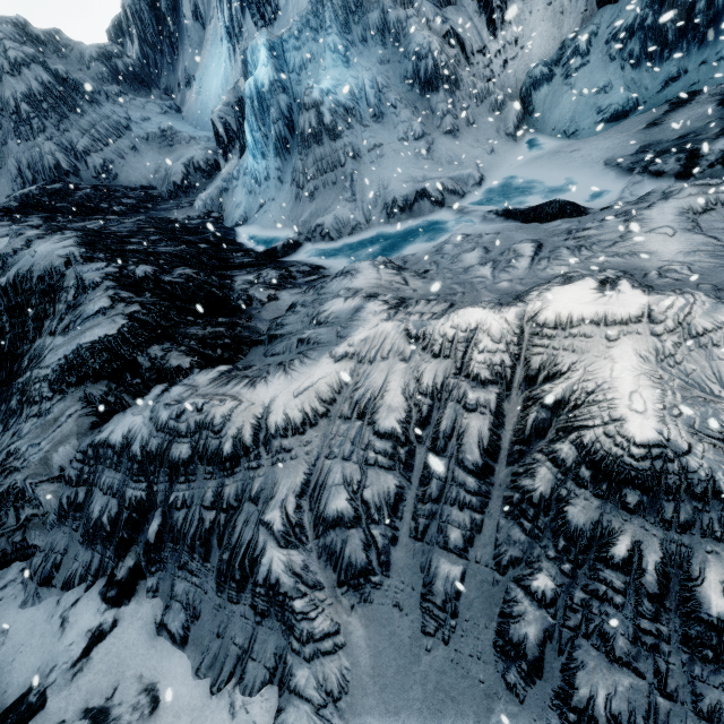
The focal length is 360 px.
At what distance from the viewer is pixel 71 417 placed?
17.1 ft

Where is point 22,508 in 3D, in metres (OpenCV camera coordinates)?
(-4.65, 2.01, 4.96)

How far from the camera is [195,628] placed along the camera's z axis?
11.8 ft

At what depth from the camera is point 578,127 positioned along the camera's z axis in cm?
936

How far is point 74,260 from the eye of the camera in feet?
21.9

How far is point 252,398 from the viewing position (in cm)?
420

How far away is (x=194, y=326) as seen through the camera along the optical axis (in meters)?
6.28

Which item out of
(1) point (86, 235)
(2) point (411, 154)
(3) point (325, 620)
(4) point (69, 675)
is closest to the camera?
(3) point (325, 620)

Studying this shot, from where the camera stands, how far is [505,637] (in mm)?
2576

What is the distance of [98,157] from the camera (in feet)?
58.7

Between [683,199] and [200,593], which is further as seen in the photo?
[683,199]

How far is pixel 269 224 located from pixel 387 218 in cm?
453

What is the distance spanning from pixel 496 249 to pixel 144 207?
15.6 m

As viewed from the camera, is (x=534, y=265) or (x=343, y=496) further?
(x=534, y=265)

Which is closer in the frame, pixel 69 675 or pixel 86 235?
pixel 69 675

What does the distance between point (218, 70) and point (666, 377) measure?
2739 cm

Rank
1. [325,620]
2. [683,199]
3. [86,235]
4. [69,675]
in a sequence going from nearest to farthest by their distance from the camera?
[325,620] → [69,675] → [683,199] → [86,235]

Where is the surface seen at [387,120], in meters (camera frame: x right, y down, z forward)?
(0.72, -6.80, 10.19)

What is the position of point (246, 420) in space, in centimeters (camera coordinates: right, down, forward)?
(-128, 64, 400)

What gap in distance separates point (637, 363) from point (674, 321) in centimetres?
47

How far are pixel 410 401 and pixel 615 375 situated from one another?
5.49 ft

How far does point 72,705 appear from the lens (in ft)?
11.1

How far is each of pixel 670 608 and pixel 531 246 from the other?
4810 millimetres
